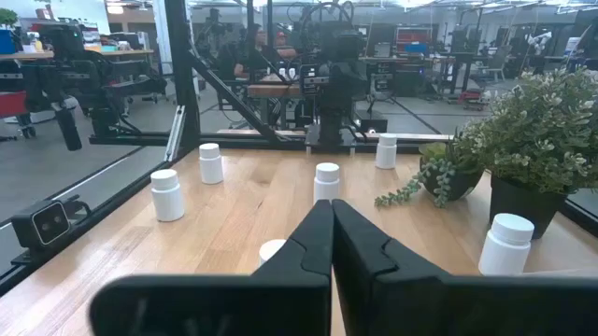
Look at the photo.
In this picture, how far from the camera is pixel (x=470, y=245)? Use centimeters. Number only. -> 40.1
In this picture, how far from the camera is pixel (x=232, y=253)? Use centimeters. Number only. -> 38.4
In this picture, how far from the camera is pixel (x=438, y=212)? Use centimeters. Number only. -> 48.0
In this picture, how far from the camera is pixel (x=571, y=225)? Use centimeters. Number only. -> 44.3
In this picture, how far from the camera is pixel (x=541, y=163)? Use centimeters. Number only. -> 33.2
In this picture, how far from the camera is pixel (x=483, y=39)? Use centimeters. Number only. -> 404.6
